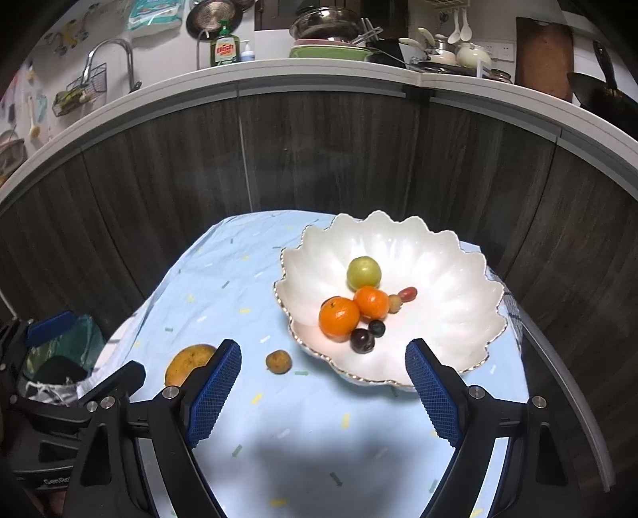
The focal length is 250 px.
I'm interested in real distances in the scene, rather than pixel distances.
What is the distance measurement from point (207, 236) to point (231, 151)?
0.194m

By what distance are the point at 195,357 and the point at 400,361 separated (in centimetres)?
22.6

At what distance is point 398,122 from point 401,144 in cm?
6.5

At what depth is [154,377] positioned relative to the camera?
0.753 feet

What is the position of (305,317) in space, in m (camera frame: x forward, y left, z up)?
(0.286, 0.020, -0.051)

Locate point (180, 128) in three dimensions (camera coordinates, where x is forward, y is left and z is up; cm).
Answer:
(37.9, 29.5, 30.1)

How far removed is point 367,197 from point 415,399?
0.540 metres

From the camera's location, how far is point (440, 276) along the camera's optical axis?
0.339m

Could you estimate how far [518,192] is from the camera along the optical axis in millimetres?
319

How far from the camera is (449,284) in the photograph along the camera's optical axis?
325 mm

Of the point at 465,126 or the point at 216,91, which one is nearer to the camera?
the point at 216,91

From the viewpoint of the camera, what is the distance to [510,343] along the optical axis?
255mm

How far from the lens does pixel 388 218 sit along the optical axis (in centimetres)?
37.8

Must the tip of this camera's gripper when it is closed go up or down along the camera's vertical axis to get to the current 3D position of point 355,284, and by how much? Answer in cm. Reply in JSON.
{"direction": "up", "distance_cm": 2.3}

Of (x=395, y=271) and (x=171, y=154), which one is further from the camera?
(x=171, y=154)

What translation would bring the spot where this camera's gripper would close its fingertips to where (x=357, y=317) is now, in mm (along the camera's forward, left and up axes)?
(133, -36, -10)

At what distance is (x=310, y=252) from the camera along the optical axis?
1.114 feet

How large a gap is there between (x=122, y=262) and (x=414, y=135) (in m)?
0.866

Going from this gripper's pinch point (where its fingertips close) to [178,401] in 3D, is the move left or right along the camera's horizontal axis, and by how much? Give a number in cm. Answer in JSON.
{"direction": "left", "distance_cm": 5.1}

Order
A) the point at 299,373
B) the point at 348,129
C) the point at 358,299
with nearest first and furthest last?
the point at 299,373 → the point at 358,299 → the point at 348,129

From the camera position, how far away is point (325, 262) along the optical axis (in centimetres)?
35.7

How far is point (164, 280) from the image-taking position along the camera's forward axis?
13.52 inches

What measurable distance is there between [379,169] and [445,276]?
38.2 cm

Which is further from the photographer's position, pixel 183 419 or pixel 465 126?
pixel 465 126

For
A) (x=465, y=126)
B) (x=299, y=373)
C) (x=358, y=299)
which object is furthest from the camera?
(x=465, y=126)

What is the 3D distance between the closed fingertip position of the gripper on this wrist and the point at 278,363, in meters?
0.137

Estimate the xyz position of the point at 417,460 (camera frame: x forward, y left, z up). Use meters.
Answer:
(0.173, -0.090, -0.179)
